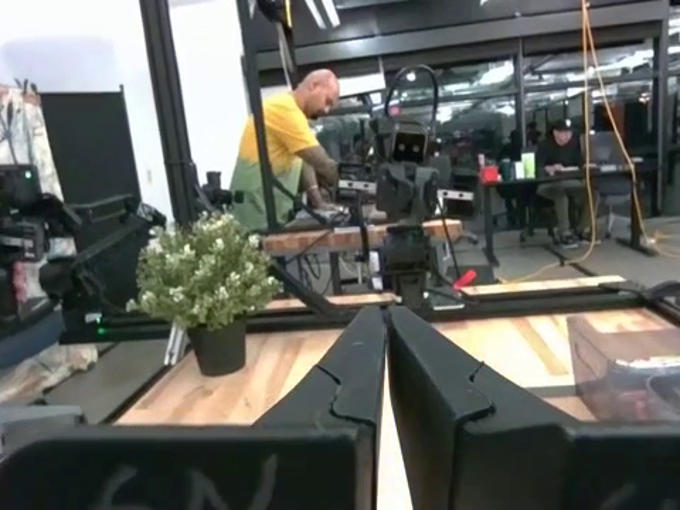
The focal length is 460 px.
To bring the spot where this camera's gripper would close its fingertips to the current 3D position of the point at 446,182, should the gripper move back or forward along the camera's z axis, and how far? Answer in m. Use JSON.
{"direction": "forward", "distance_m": 0.468}

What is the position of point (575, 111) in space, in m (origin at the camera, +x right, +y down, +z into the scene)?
(2.242, -1.366, 4.302)

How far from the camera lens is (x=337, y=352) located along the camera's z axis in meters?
0.080

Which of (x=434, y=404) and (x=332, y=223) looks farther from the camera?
(x=332, y=223)

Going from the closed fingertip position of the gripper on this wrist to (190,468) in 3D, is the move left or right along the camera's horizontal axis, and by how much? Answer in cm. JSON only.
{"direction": "left", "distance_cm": 2.4}

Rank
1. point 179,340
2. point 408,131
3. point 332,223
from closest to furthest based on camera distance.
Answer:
point 408,131, point 179,340, point 332,223

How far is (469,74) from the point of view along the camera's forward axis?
174.37 inches

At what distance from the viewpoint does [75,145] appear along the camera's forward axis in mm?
3042

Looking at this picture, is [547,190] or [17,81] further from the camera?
[547,190]

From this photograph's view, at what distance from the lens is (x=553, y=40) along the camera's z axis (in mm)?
4240

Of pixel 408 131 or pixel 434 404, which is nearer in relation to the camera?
pixel 434 404

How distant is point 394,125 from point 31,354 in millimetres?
1960

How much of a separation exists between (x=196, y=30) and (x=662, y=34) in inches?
162.35

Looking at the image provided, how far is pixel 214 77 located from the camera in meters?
3.626

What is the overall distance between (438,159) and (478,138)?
418.7 centimetres

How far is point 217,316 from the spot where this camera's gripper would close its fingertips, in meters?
0.491

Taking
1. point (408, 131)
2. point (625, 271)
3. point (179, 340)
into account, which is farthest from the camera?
point (625, 271)

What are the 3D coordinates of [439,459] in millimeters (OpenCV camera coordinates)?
(15, 31, 69)

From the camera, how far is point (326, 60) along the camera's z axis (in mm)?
4537

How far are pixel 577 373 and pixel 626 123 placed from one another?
15.525 ft

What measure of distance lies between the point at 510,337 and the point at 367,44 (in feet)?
14.275

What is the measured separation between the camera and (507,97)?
14.396ft

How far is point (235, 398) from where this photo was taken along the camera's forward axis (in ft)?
1.889

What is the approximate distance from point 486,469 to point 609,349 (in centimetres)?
52.8

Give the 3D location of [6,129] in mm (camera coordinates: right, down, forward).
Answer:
(-1914, -720, 2655)

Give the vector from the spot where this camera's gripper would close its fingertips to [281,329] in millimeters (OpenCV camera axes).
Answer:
(-112, 109, 682)

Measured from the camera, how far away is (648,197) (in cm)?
437.0
